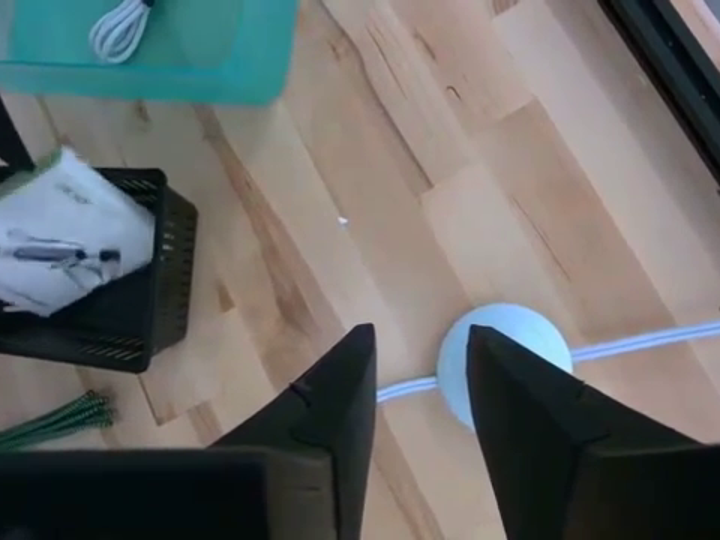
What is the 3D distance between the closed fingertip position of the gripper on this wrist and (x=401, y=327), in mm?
175

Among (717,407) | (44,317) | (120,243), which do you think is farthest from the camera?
(44,317)

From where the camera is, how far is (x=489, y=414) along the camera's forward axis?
89 mm

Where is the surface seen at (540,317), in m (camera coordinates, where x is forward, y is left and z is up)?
(0.249, -0.094, -0.025)

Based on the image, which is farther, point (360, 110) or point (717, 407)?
point (360, 110)

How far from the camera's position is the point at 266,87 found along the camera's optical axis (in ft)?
0.97

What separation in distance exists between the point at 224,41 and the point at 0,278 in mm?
201

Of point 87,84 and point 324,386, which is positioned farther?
point 87,84

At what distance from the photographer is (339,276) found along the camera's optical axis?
29.5 centimetres

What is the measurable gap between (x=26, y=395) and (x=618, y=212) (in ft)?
1.35

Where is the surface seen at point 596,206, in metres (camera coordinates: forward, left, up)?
(0.255, -0.127, 0.034)

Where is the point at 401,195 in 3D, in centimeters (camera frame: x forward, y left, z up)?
(28.6, -2.5, 4.4)

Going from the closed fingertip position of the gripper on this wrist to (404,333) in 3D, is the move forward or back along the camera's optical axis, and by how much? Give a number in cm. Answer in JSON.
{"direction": "forward", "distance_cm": 17.3}

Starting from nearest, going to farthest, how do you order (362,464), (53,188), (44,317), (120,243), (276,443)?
(276,443) → (362,464) → (53,188) → (120,243) → (44,317)

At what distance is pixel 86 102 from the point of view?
14.07 inches

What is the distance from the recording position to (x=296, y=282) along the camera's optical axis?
0.30 metres

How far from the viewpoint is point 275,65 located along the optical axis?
0.29m

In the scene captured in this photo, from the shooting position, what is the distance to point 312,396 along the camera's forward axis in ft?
0.24

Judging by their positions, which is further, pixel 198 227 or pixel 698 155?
pixel 198 227

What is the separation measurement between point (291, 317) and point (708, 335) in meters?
0.22

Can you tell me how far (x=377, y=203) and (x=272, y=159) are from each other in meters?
0.07

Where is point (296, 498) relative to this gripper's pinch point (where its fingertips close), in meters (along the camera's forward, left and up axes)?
(-0.069, 0.021, 0.000)

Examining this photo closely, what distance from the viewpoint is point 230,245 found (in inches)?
12.51

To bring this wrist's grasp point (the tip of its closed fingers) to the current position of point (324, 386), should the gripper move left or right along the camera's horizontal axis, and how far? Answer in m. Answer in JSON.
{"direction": "left", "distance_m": 0.021}

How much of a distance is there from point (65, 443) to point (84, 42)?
0.29 m

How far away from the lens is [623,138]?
252 mm

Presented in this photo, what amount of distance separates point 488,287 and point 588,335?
0.191 feet
